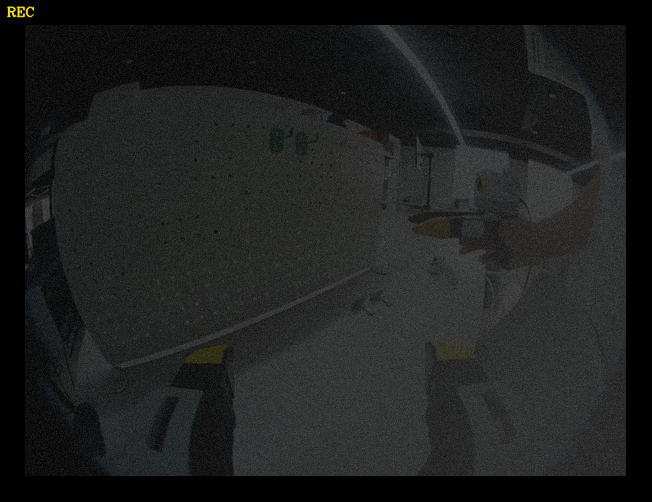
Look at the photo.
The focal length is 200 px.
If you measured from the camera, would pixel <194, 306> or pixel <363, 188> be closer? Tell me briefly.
Pixel <194, 306>, by the look of it.
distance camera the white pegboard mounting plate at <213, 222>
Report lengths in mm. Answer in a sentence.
The camera is 244 mm from the white pegboard mounting plate at <213, 222>.
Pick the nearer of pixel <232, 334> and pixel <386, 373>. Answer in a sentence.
The closer one is pixel <386, 373>.
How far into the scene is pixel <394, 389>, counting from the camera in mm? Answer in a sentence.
The camera is 215 mm from pixel <394, 389>.
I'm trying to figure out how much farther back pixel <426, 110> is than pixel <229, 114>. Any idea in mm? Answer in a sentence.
It's 2782 mm deeper.
